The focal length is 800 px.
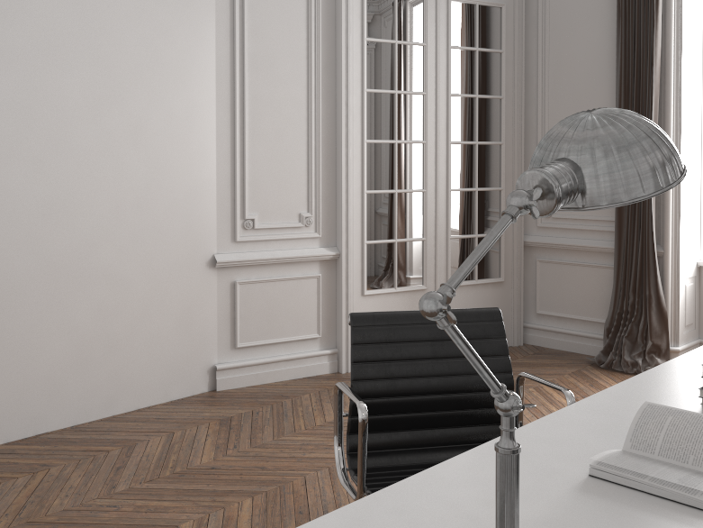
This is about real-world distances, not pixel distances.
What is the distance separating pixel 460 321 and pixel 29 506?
198 cm

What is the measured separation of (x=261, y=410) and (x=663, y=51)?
3434mm

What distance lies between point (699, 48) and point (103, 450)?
447 centimetres

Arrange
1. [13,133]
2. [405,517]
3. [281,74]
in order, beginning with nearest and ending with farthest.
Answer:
[405,517], [13,133], [281,74]

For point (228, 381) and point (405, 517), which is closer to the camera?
point (405, 517)

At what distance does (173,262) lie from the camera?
4563 millimetres

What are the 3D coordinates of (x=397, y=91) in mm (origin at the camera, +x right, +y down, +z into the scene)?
(308, -1152, 5245)

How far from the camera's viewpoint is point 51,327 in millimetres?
4068

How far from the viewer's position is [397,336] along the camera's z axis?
7.78ft

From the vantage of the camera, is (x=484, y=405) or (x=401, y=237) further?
(x=401, y=237)

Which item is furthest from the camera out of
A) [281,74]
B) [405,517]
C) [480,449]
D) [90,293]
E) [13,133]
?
[281,74]

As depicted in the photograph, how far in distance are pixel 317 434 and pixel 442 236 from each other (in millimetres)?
1985

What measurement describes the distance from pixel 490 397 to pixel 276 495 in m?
1.33

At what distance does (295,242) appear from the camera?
505cm

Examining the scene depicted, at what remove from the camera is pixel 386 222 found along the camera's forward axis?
533cm

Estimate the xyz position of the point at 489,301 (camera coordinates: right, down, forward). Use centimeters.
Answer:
(100, 27, 586)

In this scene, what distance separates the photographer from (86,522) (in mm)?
3126

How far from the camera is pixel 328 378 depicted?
16.8 ft

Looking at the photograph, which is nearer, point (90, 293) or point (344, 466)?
point (344, 466)

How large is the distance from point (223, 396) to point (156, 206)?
3.88 ft

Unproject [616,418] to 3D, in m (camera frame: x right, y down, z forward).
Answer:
(0.64, 0.37, 1.97)

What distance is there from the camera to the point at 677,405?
2.08m

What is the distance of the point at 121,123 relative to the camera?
13.9 feet
